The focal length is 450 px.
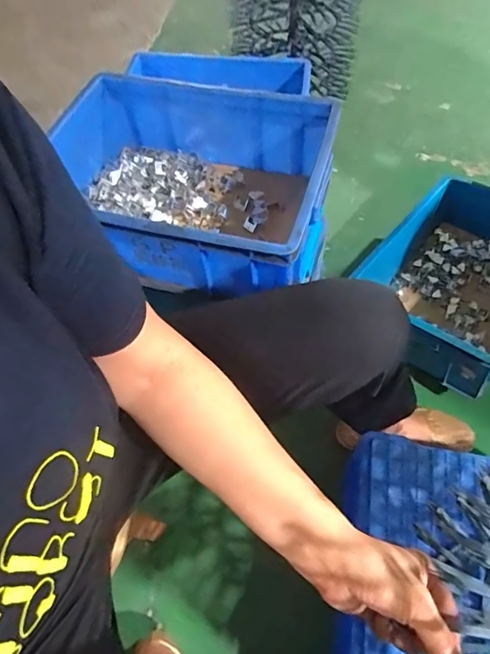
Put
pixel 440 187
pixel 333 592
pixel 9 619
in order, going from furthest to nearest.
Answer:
pixel 440 187 → pixel 333 592 → pixel 9 619

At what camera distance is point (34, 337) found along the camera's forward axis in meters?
0.25

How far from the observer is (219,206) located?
76.1 centimetres

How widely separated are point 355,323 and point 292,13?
1.04 meters

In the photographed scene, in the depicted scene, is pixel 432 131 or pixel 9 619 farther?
pixel 432 131

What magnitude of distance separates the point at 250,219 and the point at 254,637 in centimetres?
65.1

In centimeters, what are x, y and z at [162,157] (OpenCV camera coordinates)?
(-14.3, -29.5, 78.0)

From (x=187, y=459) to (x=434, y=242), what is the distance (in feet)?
2.89

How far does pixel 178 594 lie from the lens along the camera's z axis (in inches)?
28.65

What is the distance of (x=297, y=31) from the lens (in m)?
1.17

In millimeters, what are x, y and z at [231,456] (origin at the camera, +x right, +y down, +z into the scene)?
(-11, 107, 372)

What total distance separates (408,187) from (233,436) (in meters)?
1.15

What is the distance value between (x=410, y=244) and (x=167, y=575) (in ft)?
2.77

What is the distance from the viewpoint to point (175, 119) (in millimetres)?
760

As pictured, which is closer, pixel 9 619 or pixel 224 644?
pixel 9 619

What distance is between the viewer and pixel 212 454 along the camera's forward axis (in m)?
0.37

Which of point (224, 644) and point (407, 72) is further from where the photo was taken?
point (407, 72)

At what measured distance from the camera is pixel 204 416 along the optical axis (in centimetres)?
37.6

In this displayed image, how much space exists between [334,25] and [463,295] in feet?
2.50

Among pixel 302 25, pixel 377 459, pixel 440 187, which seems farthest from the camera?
pixel 302 25

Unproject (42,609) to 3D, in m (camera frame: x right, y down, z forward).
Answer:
(-0.120, 0.167, 0.267)

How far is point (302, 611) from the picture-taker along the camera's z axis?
0.69 metres

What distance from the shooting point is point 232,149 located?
30.73 inches
